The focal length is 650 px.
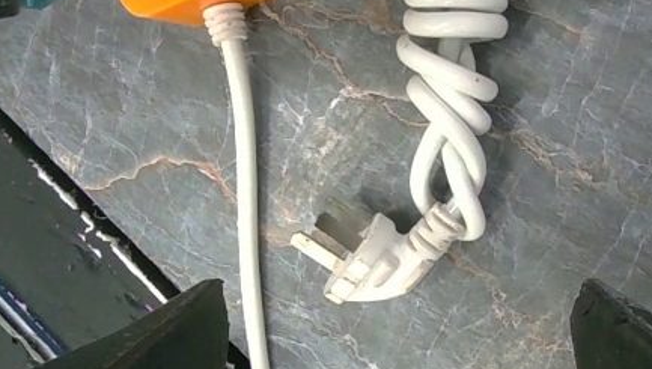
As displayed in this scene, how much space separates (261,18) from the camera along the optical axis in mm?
239

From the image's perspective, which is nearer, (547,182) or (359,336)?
(547,182)

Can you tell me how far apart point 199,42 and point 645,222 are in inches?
6.67

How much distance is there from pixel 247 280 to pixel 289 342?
0.029m

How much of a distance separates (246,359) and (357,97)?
0.115 m

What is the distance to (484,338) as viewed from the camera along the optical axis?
0.221 meters

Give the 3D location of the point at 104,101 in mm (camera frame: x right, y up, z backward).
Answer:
(-87, 32, -272)

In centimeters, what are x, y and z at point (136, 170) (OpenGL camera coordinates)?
(-7.5, 0.5, -27.1)

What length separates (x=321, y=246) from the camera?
0.733 ft

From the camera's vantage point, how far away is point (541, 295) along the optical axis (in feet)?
0.693

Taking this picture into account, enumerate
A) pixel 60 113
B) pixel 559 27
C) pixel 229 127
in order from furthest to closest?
pixel 60 113
pixel 229 127
pixel 559 27

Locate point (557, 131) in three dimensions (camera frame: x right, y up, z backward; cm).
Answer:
(7.4, 1.7, -20.2)

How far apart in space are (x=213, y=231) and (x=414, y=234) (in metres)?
0.089

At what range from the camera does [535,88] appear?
20.3 centimetres

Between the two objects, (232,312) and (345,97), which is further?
(232,312)

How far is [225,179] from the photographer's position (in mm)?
255

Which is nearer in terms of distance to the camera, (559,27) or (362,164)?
(559,27)

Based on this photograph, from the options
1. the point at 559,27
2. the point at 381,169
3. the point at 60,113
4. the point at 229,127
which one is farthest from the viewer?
the point at 60,113

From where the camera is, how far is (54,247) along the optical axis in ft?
0.964

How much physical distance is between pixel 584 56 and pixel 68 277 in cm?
22.9

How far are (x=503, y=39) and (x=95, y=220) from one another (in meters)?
0.182

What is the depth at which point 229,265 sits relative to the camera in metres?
0.260

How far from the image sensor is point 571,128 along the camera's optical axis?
20.0 centimetres
